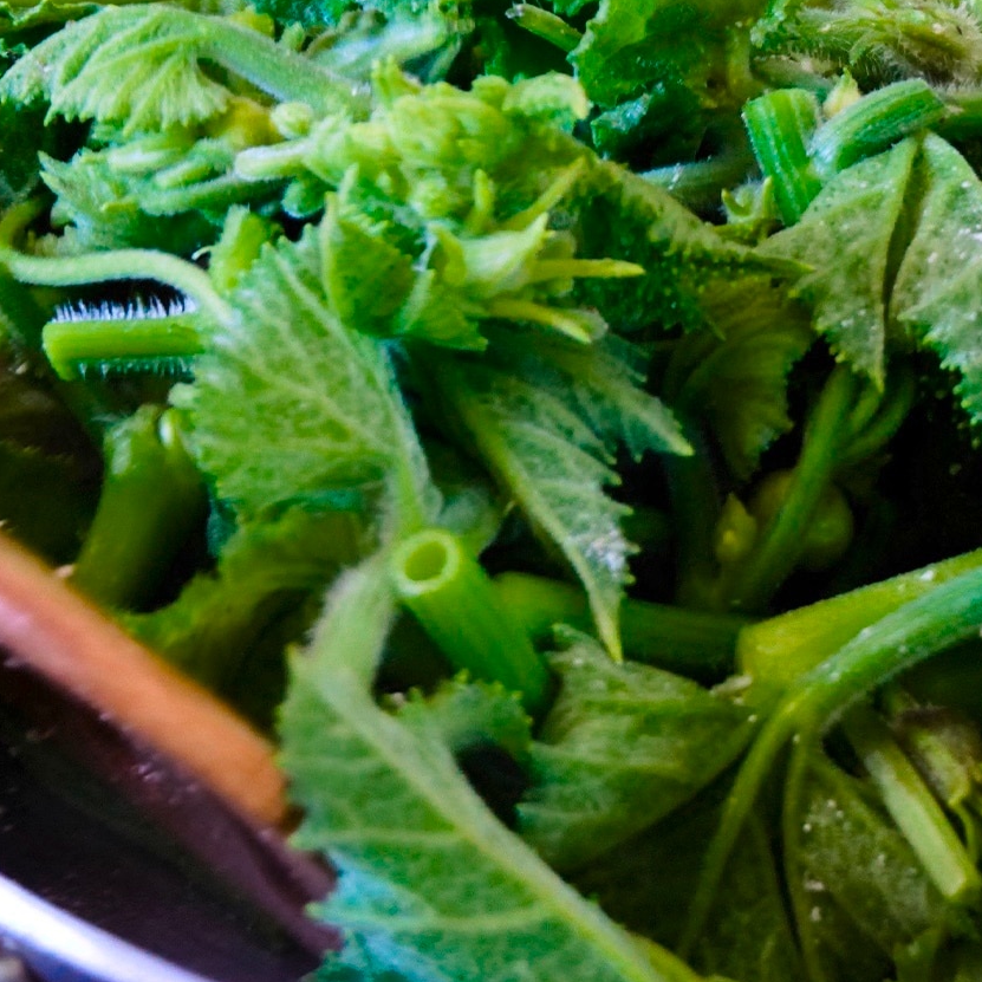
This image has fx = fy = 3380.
(1) Checking: how far is the green stem at (968, 620) from my camera right now? Give it in centimeters.
Solution: 36.8
(2) how wide the chopped stem piece at (467, 616) is? Give it in centimeters.
Solution: 0.8
(3) How far is it from the chopped stem piece at (467, 616) over to the green stem at (968, 620)? Give it in centimeters.
Solution: 5.6
